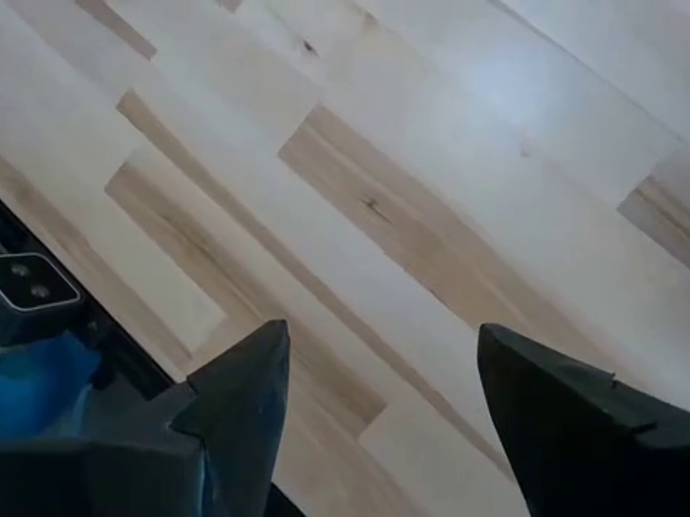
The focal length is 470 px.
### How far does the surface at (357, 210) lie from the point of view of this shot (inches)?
Approximately 9.9 inches.

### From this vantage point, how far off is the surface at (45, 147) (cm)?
Somewhere near 29.1 centimetres.

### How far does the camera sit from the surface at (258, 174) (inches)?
I'd estimate 10.3 inches.

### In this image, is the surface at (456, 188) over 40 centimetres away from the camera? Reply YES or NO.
NO

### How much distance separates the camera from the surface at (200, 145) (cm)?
26.9 centimetres.

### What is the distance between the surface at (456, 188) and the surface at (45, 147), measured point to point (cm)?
roughly 25.4 centimetres

